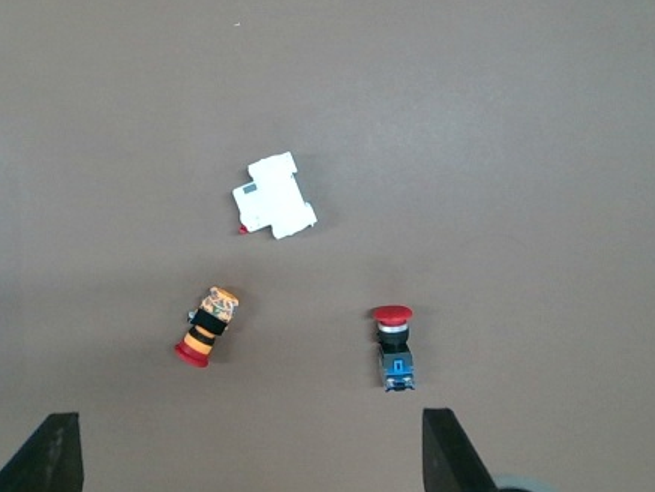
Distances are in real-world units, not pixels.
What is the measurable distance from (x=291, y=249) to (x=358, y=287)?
7.9cm

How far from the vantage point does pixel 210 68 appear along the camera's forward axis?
0.576 m

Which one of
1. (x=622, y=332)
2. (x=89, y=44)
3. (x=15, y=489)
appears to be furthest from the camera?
(x=622, y=332)

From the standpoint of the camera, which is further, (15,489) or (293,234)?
(293,234)

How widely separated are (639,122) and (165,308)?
20.36 inches

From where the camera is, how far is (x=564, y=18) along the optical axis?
582mm

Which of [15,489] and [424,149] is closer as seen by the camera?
[15,489]

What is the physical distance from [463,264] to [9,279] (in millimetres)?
473

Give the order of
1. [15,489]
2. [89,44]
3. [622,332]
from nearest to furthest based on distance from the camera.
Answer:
[15,489]
[89,44]
[622,332]

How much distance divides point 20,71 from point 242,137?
0.795 feet

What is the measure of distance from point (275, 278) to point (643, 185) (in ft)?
1.262

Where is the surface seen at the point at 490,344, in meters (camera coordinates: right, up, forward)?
(0.166, -0.099, 0.612)

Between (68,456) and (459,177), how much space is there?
1.669ft

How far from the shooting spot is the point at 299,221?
55.9 cm

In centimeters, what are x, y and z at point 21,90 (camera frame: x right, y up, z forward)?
(-31.8, 16.1, 57.2)

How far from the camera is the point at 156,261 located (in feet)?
1.947

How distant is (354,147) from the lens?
1.929ft

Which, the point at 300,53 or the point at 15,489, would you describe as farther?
the point at 300,53

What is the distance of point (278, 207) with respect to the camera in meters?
0.557

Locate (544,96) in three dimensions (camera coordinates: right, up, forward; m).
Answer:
(0.218, 0.151, 0.589)

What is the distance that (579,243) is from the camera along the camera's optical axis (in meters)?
0.604

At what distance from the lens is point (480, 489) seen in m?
0.119

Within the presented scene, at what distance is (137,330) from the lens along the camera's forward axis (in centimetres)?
60.0
